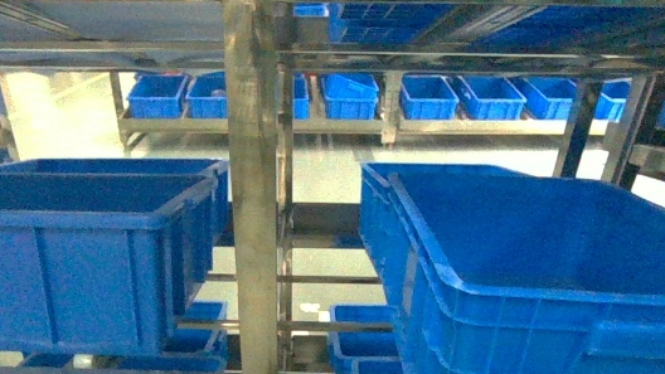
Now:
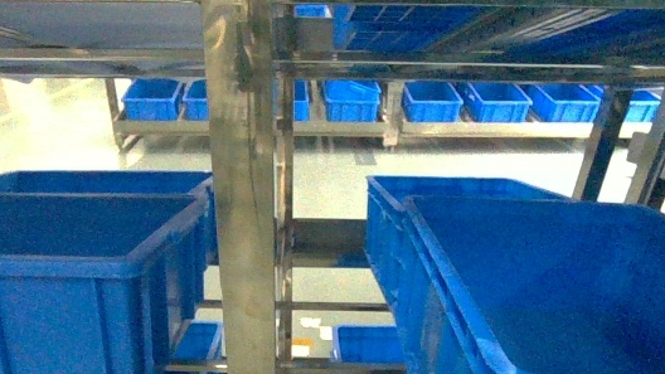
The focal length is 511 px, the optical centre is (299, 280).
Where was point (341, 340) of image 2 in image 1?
[338, 316]
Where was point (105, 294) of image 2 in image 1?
[135, 243]
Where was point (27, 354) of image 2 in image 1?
[67, 296]
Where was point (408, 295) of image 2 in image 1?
[392, 258]
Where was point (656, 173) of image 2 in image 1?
[626, 158]
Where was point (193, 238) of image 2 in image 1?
[203, 210]
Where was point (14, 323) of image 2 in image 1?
[58, 269]
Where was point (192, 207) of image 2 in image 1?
[203, 182]
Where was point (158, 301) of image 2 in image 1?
[176, 256]
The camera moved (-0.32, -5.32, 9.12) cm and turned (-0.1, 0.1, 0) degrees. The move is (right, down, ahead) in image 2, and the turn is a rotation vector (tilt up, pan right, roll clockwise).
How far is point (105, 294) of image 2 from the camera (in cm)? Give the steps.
Same point in image 1: (135, 243)
Lens distortion: small
Without the rotation = (135, 243) rotated by (0.1, -0.1, 0) degrees = (134, 242)
Shift in y = 242 − 294 = -52 px
Pixels from centre = 242 − 280 = -38 px
Depth = (focal length × move down − pixels from centre × move ahead) ÷ shift = (511 × (-5.32) − (-38) × 9.12) ÷ (-52) = (-2718.52 − (-346.56)) ÷ (-52) = -2371.96 ÷ (-52) = 45.6 cm
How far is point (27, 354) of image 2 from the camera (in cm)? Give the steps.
Same point in image 1: (67, 296)
Lens distortion: small
Without the rotation = (67, 296) rotated by (0.1, -0.1, 0) degrees = (66, 295)
Shift in y = 295 − 354 = -59 px
Pixels from centre = 295 − 280 = 15 px
Depth = (focal length × move down − pixels from centre × move ahead) ÷ shift = (511 × (-5.32) − 15 × 9.12) ÷ (-59) = (-2718.52 − 136.8) ÷ (-59) = -2855.32 ÷ (-59) = 48.4 cm
